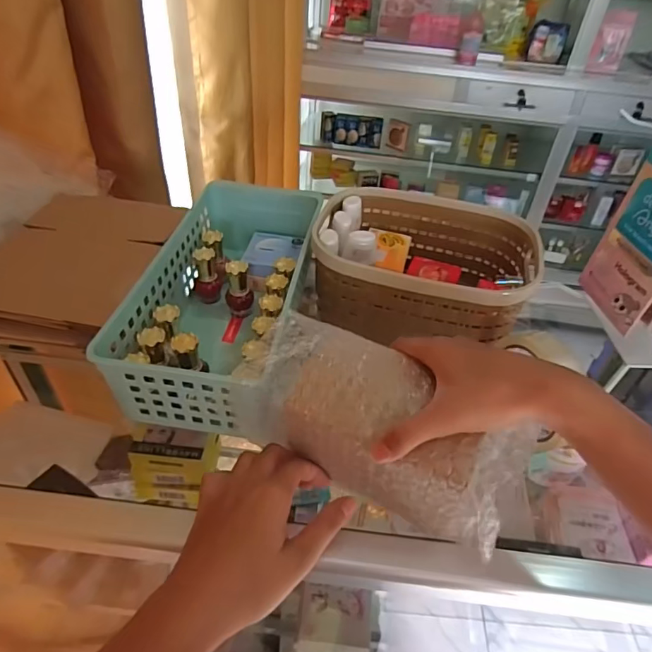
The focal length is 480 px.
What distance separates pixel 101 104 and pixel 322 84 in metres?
1.306

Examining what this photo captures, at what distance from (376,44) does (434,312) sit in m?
1.550

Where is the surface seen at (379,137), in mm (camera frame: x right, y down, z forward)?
(198, -690, 1761)

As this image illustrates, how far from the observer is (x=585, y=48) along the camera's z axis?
155.6 cm

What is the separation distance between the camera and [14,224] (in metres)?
0.542

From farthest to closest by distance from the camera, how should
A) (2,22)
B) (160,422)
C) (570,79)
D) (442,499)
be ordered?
(570,79) > (2,22) > (160,422) > (442,499)

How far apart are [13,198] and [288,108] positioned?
1004mm

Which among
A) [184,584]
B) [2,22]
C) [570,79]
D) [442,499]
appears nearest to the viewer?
[184,584]

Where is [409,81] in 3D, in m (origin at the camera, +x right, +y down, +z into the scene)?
(0.287, -0.840, 1.648)

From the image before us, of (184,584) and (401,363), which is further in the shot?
(401,363)

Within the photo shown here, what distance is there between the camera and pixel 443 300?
430mm

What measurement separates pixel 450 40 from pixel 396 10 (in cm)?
28.6

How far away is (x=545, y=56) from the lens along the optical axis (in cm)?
162.7

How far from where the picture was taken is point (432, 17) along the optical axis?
160.4 centimetres

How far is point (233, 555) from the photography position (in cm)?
28.5

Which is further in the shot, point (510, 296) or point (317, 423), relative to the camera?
point (510, 296)

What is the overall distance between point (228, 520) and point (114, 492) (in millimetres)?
516

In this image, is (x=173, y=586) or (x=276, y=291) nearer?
(x=173, y=586)

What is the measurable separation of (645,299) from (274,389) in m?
0.295

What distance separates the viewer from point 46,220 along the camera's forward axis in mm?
514

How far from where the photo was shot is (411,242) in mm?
561

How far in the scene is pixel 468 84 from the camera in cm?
153.9

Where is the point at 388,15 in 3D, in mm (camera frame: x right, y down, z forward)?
(230, -1144, 1765)
